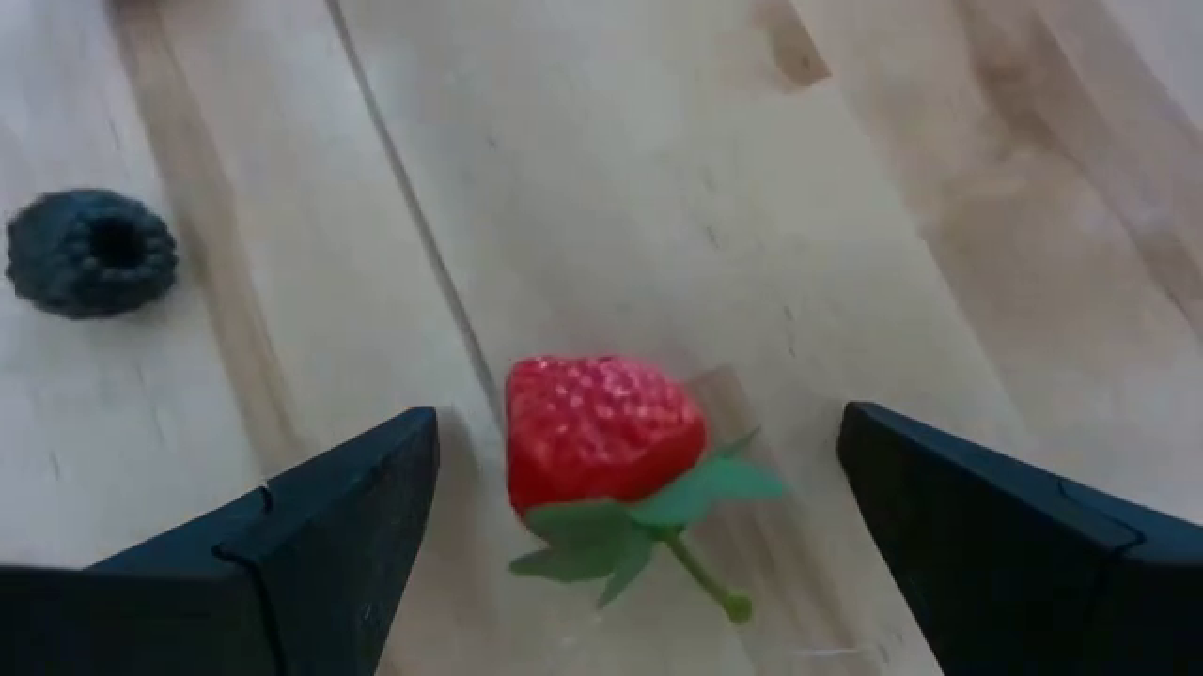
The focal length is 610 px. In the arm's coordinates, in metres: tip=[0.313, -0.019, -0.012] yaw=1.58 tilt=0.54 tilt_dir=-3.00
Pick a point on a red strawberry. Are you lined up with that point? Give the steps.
Red strawberry: at (608, 425)
Going straight down, the gripper lands at: (657, 439)
Offset right in the picture ≈ -0.007 m
Offset up in the picture ≈ 0.002 m
Picture right, in the arm's axes = (cos(yaw), sin(yaw)) = (cos(1.58), sin(1.58)) = (-0.009, 1.000)
Picture up, in the arm's axes = (-sin(yaw), cos(yaw)) = (-1.000, -0.009)
Move = offset right · picture right + offset up · picture up = -0.007 · (-0.009, 1.000) + 0.002 · (-1.000, -0.009) = (-0.002, -0.007) m
New position = tip + move = (0.313, -0.019) + (-0.002, -0.007) = (0.311, -0.026) m
Distance to move = √((-0.002)² + (-0.007)²) = 0.007 m
Lined up (within 0.02 m)? 0.007 < 0.02, so yes
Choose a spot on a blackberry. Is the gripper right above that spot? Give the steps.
Blackberry: at (94, 260)
Going straight down, the gripper lands at: (657, 439)
Offset right in the picture ≈ -0.094 m
Offset up in the picture ≈ 0.029 m
Picture right, in the arm's axes = (cos(yaw), sin(yaw)) = (cos(1.58), sin(1.58)) = (-0.009, 1.000)
Picture up, in the arm's axes = (-sin(yaw), cos(yaw)) = (-1.000, -0.009)
Move = offset right · picture right + offset up · picture up = -0.094 · (-0.009, 1.000) + 0.029 · (-1.000, -0.009) = (-0.028, -0.094) m
New position = tip + move = (0.313, -0.019) + (-0.028, -0.094) = (0.285, -0.113) m
Distance to move = √((-0.028)² + (-0.094)²) = 0.098 m
Lined up (within 0.02 m)? 0.098 ≥ 0.02, so no
